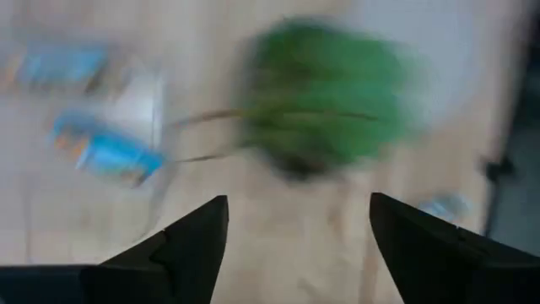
Input: After a quarter turn clockwise, is the green potted plant located at (x=328, y=106) below or above the bright blue wrapped bar located at (x=110, y=152)?
Output: below
Input: If the image were flipped only top to bottom, which side of the green potted plant located at (x=328, y=106) would the bright blue wrapped bar located at (x=110, y=152) be on, right or left?
Output: left
